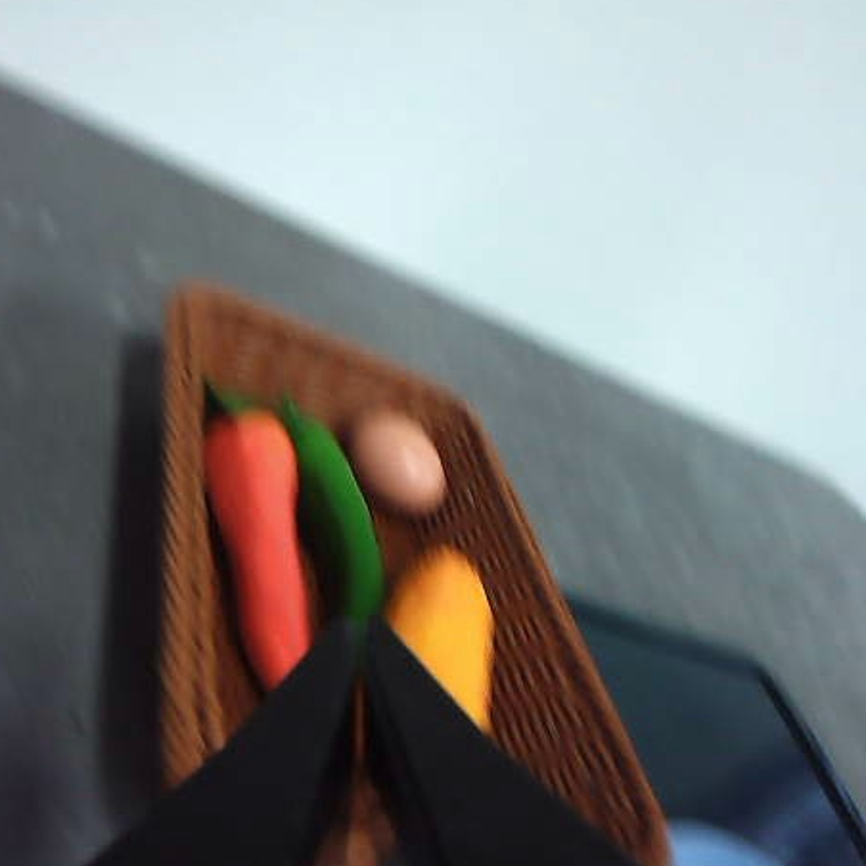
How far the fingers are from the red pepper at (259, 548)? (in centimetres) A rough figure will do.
23
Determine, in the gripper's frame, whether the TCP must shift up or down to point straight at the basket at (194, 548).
down
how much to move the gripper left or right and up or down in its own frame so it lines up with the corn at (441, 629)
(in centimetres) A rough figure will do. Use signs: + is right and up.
[3, -12]
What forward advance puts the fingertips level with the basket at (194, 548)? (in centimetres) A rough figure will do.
16
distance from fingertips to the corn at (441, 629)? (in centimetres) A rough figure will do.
23
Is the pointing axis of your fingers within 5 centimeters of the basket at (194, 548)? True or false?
False
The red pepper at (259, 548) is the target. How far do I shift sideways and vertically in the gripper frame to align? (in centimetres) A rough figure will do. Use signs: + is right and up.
[-4, -10]
